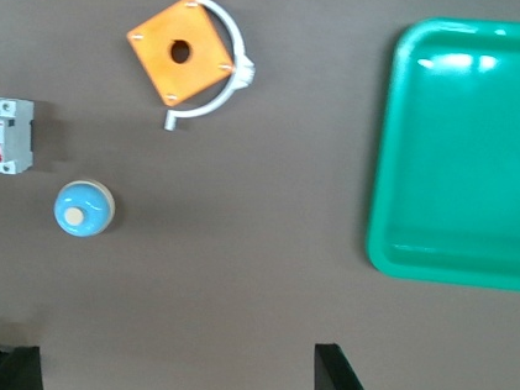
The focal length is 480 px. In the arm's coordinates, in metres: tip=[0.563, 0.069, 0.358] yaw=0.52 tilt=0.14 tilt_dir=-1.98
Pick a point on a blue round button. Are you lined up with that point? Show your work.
Blue round button: at (84, 210)
Where the gripper would land: (233, 168)
Error right in the image ≈ -0.159 m
Error up in the image ≈ -0.039 m
Image right, in the arm's axes = (cos(yaw), sin(yaw)) = (cos(0.52), sin(0.52)) = (0.868, 0.497)
Image up, in the arm's axes = (-sin(yaw), cos(yaw)) = (-0.497, 0.868)
Move = error right × image right + error up × image up = -0.159 × (0.868, 0.497) + (-0.039) × (-0.497, 0.868) = (-0.119, -0.113) m
New position = tip + move = (0.563, 0.069) + (-0.119, -0.113) = (0.444, -0.044) m
Length of the move = √((-0.119)² + (-0.113)²) = 0.164 m
Lined up (within 0.02 m)? 0.164 ≥ 0.02, so no
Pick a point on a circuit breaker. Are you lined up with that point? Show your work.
Circuit breaker: at (2, 135)
Where the gripper would land: (233, 168)
Error right in the image ≈ -0.228 m
Error up in the image ≈ 0.044 m
Image right, in the arm's axes = (cos(yaw), sin(yaw)) = (cos(0.52), sin(0.52)) = (0.868, 0.497)
Image up, in the arm's axes = (-sin(yaw), cos(yaw)) = (-0.497, 0.868)
Move = error right × image right + error up × image up = -0.228 × (0.868, 0.497) + 0.044 × (-0.497, 0.868) = (-0.220, -0.075) m
New position = tip + move = (0.563, 0.069) + (-0.220, -0.075) = (0.343, -0.006) m
Length of the move = √((-0.220)² + (-0.075)²) = 0.232 m
Lined up (within 0.02 m)? 0.232 ≥ 0.02, so no
